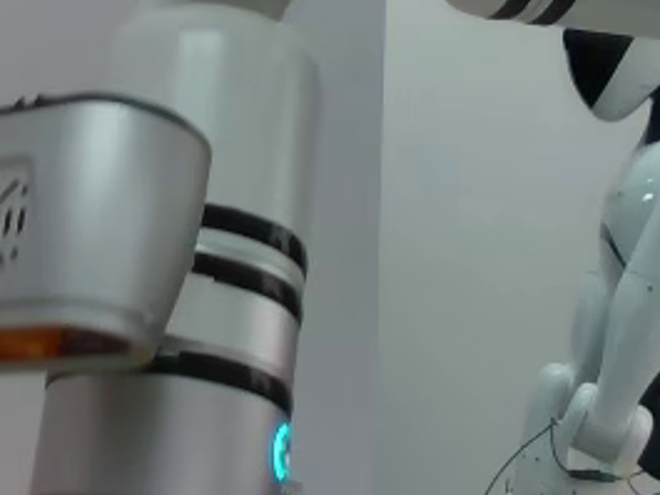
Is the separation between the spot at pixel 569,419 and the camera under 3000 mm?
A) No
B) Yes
B

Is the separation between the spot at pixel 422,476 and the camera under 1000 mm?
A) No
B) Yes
A

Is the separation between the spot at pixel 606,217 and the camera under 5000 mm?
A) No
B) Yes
B

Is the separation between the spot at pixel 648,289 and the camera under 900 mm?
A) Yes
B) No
B

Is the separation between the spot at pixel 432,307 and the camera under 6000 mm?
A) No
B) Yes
B

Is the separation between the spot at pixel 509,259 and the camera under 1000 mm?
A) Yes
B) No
B

